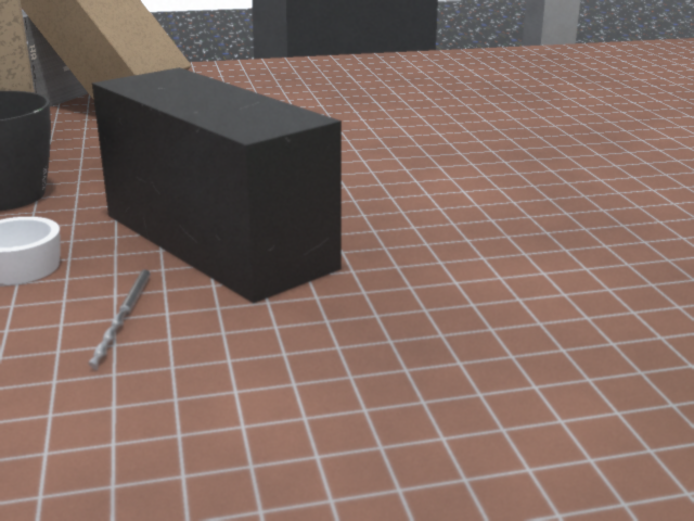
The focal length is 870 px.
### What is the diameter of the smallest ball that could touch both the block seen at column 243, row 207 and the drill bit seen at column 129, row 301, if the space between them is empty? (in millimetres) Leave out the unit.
16

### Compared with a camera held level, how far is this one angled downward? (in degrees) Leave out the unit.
26

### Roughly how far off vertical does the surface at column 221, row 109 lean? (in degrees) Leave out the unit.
90

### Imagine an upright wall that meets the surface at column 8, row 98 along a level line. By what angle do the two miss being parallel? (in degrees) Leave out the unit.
3

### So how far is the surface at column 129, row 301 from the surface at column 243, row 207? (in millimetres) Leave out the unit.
50

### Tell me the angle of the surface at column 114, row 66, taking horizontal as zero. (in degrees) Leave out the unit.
90

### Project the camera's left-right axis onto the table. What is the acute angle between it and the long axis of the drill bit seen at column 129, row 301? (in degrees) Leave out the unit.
87

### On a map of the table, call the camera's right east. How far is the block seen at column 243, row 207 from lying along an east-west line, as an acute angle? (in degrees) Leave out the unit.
48

